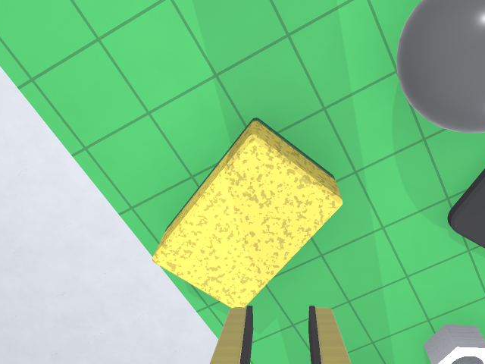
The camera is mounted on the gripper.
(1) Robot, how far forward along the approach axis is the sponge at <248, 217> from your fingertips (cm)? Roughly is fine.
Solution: about 8 cm
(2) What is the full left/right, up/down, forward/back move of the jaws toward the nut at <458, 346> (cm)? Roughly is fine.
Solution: 11 cm to the right, 11 cm down, 10 cm forward
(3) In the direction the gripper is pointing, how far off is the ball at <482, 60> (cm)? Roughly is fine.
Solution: about 5 cm
